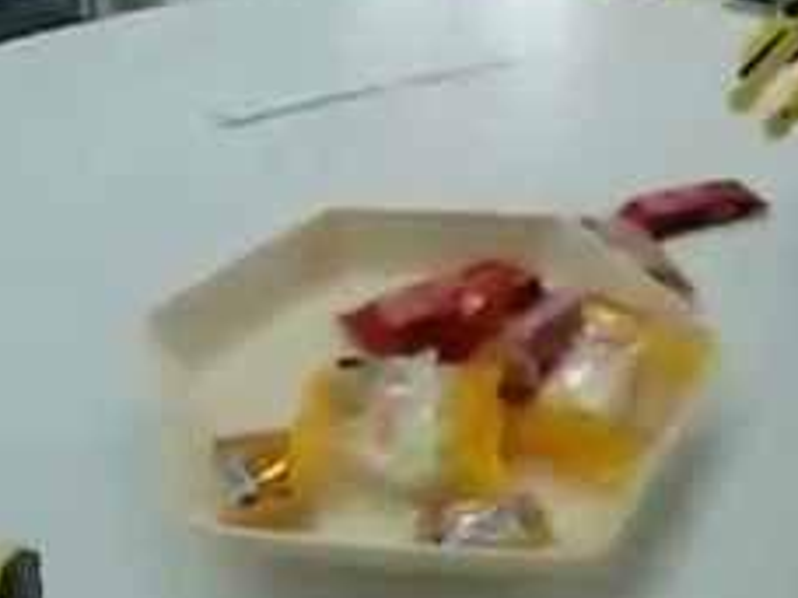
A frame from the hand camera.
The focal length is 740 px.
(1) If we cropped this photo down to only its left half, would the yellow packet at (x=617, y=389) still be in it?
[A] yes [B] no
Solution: [B] no
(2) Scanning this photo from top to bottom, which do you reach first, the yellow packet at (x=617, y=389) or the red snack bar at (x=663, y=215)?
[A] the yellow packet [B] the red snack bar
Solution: [B] the red snack bar
